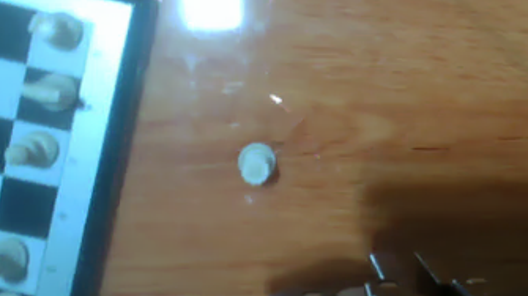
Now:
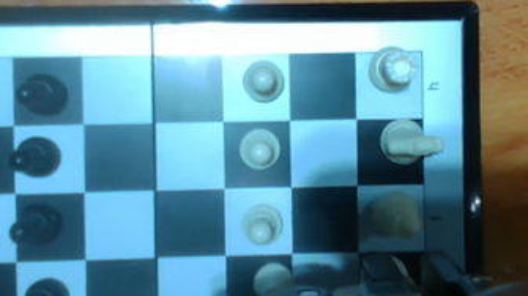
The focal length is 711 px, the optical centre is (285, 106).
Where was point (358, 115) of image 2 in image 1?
[28, 62]
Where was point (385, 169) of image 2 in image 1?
[39, 111]
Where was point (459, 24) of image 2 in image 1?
[131, 8]
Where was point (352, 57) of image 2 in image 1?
[34, 13]
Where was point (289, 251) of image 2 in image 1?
out of view
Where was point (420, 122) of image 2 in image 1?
[78, 80]
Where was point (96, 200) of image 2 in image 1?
out of view
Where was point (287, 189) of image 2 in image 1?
out of view
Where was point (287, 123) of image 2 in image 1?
out of view
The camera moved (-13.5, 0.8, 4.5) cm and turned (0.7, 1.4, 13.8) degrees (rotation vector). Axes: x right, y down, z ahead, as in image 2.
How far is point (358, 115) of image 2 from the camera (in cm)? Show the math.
Same point in image 1: (28, 62)
Lens distortion: small
With the camera's turn undone = (28, 62) rotated by (-0.7, -1.4, -13.8) degrees = (6, 135)
Shift in x = 6 - 358 = -352 px
Pixels from centre = 6 - 285 = -279 px
Depth = (focal length × move right - pixels from centre × move ahead) / shift = (711 × (-13.5) - (-279) × 4.5) / (-352) = (-9598.5 - (-1255.5)) / (-352) = -8343 / (-352) = 23.7 cm
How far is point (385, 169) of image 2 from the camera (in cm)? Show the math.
Same point in image 1: (39, 111)
Lens distortion: small
With the camera's turn undone = (39, 111) rotated by (-0.7, -1.4, -13.8) degrees = (29, 181)
Shift in x = 29 - 385 = -356 px
Pixels from centre = 29 - 285 = -256 px
Depth = (focal length × move right - pixels from centre × move ahead) / shift = (711 × (-13.5) - (-256) × 4.5) / (-356) = (-9598.5 - (-1152)) / (-356) = -8446.5 / (-356) = 23.7 cm
